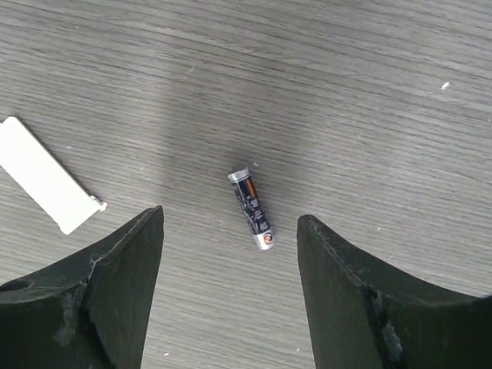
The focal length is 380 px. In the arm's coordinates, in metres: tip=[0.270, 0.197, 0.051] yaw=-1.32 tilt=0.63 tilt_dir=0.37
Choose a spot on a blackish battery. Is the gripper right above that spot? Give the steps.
Blackish battery: pixel (240, 178)
Going straight down, the gripper lands at: (235, 196)
Offset right in the picture ≈ 0.002 m
Offset up in the picture ≈ 0.009 m
Picture right, in the arm's axes = (cos(yaw), sin(yaw)) = (cos(-1.32), sin(-1.32)) = (0.248, -0.969)
Picture up, in the arm's axes = (-sin(yaw), cos(yaw)) = (0.969, 0.248)
Move = offset right × picture right + offset up × picture up = 0.002 × (0.248, -0.969) + 0.009 × (0.969, 0.248) = (0.009, 0.000) m
Target = tip + move = (0.270, 0.197) + (0.009, 0.000) = (0.279, 0.197) m
Distance to move = √(0.009² + 0.000²) = 0.009 m
Lined up (within 0.02 m)? 0.009 < 0.02, so yes
